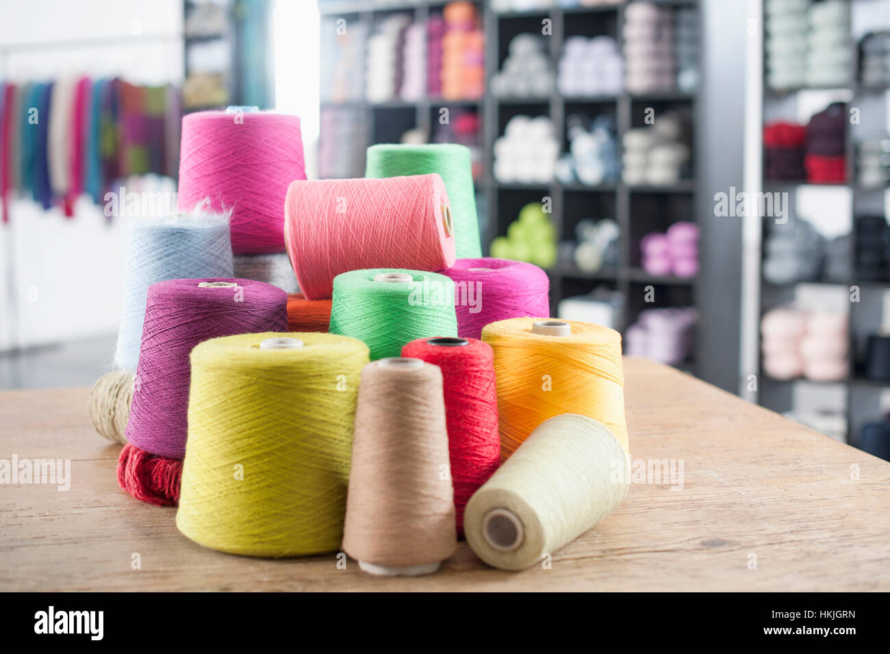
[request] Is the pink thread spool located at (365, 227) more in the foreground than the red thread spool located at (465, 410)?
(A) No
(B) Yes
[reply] A
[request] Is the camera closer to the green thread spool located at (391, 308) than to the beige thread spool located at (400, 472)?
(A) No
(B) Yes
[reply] A
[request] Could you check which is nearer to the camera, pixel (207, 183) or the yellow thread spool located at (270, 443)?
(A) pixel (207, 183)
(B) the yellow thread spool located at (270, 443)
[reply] B
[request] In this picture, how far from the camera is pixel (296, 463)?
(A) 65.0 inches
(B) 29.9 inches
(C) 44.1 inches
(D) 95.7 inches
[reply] C
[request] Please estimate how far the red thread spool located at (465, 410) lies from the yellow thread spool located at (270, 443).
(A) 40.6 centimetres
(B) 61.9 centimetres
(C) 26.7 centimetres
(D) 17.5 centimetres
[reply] D
